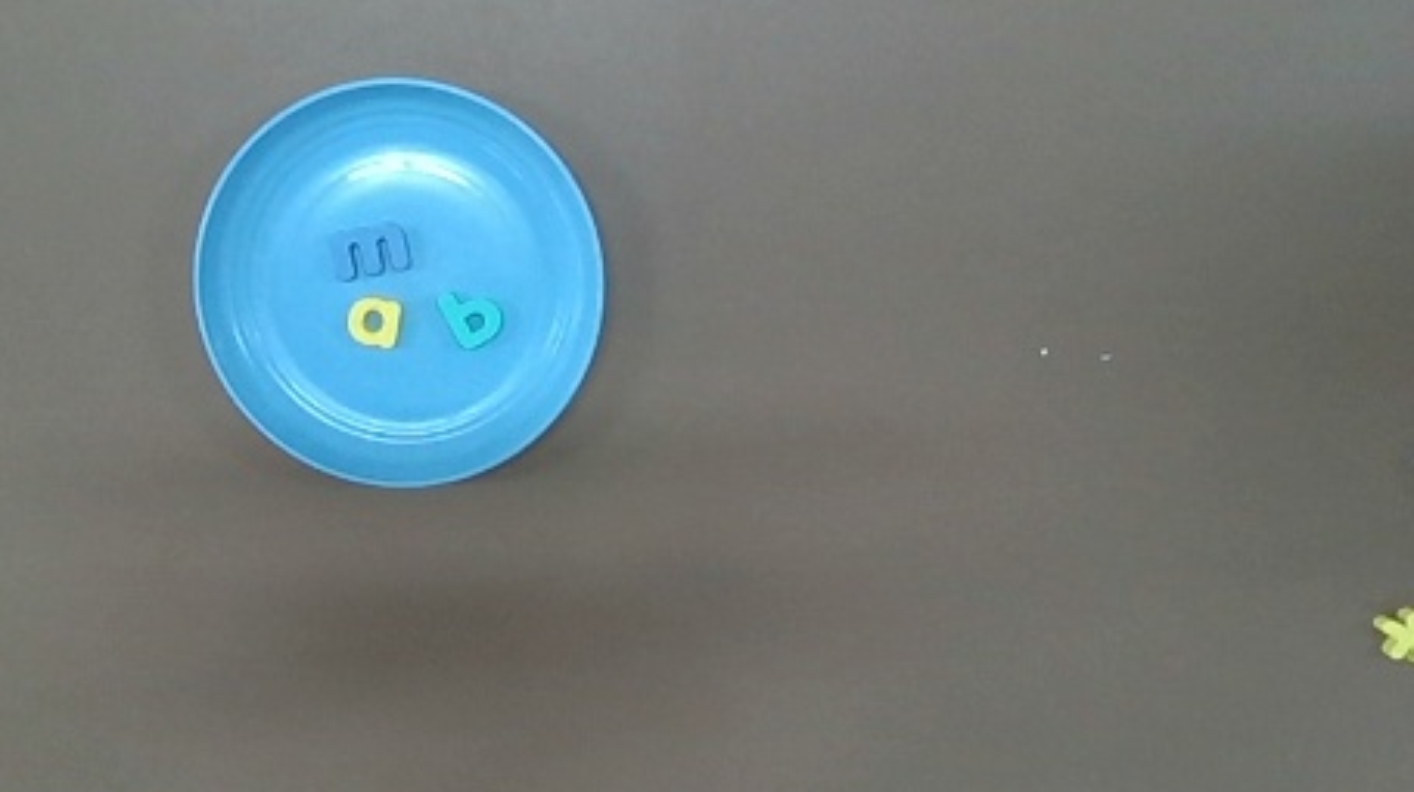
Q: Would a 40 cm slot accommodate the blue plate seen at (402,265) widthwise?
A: yes
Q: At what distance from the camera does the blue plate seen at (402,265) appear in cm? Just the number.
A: 59
